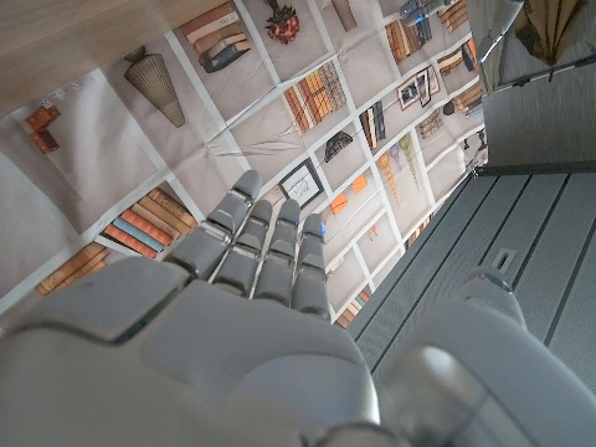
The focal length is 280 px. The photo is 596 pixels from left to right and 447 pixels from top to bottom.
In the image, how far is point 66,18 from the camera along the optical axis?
30.4 cm

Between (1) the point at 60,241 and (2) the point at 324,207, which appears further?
(2) the point at 324,207

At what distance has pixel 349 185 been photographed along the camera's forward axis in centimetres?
81.3

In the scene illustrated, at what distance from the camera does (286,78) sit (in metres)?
0.664

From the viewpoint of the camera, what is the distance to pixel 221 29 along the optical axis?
22.52 inches

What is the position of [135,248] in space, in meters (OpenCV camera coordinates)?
(-0.317, 0.047, 0.534)

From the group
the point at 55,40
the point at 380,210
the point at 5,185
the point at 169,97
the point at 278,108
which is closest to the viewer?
the point at 55,40

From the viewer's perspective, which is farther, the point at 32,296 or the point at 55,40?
the point at 32,296

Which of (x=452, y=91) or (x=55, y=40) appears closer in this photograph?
(x=55, y=40)

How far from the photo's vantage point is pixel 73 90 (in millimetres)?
452

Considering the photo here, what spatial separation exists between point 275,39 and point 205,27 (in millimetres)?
156

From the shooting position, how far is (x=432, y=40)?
0.909 metres

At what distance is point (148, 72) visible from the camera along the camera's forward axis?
509 mm

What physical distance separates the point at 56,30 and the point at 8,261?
34.3cm

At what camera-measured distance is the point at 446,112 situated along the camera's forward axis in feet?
3.281

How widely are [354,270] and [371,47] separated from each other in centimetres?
59.4

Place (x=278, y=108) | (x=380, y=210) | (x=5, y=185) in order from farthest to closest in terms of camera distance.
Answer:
(x=380, y=210) > (x=278, y=108) > (x=5, y=185)

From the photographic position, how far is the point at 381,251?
3.044ft

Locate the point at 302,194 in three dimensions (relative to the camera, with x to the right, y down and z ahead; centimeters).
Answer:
(1.1, -7.0, 73.0)

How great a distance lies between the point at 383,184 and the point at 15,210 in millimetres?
854

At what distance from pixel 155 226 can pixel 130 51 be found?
0.291 metres

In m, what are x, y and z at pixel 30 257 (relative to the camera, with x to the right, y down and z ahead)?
(-0.442, 0.053, 0.447)

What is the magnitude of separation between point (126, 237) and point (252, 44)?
0.457 metres
